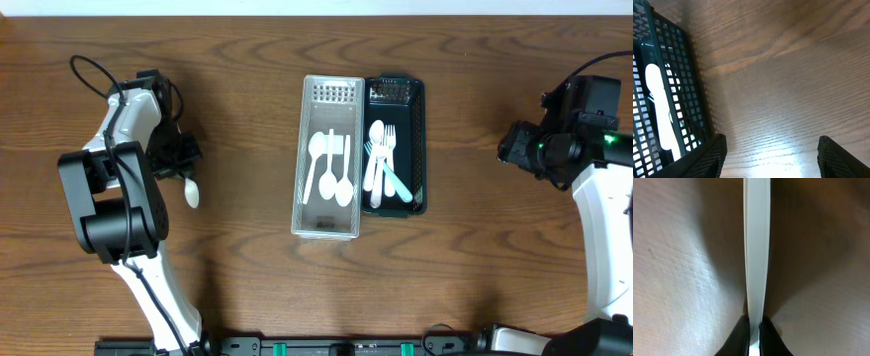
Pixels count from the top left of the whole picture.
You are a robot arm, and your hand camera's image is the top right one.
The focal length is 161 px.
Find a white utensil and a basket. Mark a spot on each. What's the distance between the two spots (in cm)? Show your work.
White utensil: at (659, 108), depth ≈ 28.9 cm
Basket: at (689, 69), depth ≈ 26.8 cm
Gap across the image ≈ 9.5 cm
Depth gap = 28.9 - 26.8 = 2.1 cm
Distance = √(gap across the image² + depth gap²) = √(9.5² + 2.1²) = 9.7 cm
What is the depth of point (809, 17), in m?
0.250
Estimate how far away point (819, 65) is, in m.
0.251
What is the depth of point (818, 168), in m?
0.258
